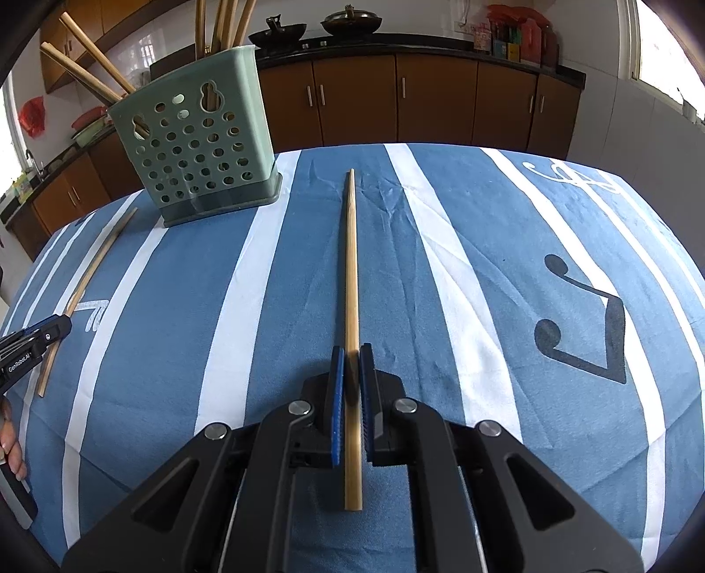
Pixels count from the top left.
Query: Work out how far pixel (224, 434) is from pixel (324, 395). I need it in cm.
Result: Straight line: 3.7 centimetres.
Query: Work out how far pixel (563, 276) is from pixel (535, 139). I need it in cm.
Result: Straight line: 158.5 centimetres.
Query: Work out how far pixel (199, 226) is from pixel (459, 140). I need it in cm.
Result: Straight line: 141.5 centimetres.
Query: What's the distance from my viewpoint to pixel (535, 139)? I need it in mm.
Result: That's 1140 millimetres.
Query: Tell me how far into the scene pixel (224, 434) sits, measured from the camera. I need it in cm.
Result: It's 6.3 centimetres away.
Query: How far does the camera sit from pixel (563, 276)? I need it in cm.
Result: 15.3 centimetres, roughly.
